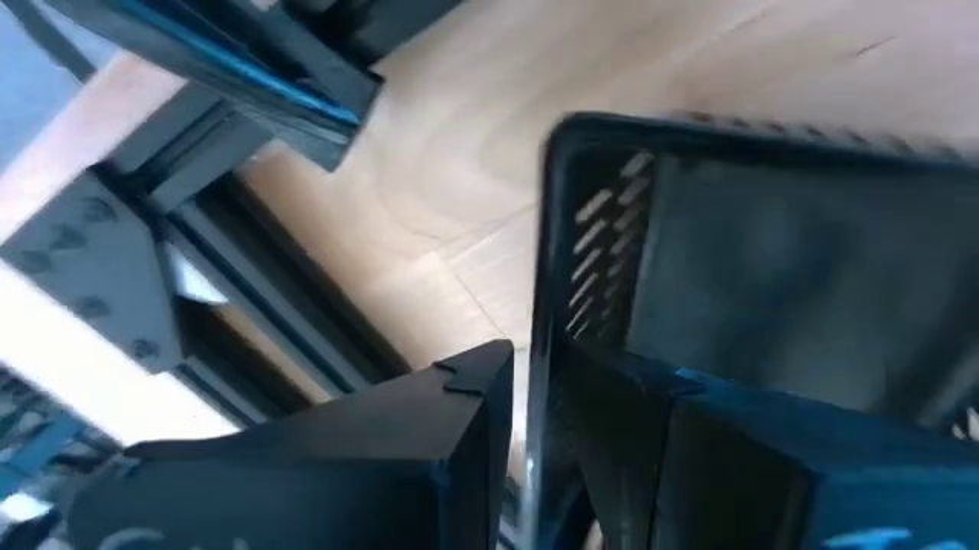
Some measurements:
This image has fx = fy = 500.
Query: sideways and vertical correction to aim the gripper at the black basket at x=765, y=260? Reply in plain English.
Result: Adjust 6.2 centimeters right and 1.6 centimeters up.
